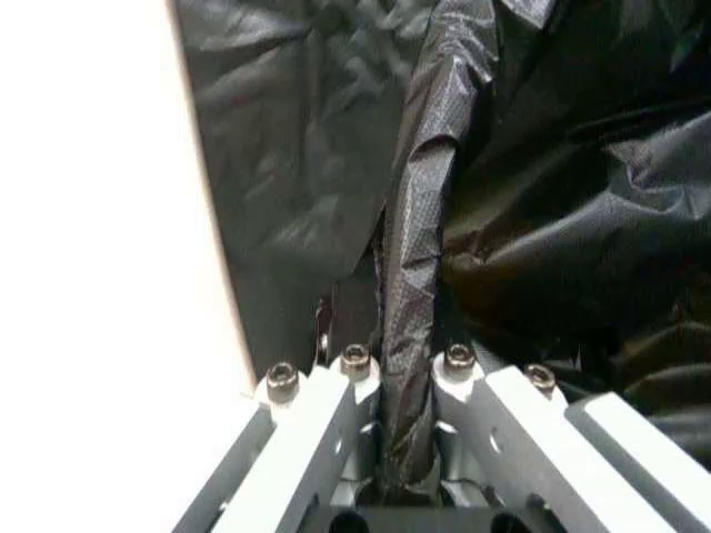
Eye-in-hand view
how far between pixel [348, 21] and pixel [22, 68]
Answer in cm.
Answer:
Around 20.2 centimeters.
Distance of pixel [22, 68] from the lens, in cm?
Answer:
Around 20.3 centimeters.
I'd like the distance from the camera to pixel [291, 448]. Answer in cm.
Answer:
Around 7.1 centimeters.
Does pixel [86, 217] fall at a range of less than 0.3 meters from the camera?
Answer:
Yes.
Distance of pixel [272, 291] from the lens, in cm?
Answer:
Around 26.5 centimeters.
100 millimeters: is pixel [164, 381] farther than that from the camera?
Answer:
Yes.
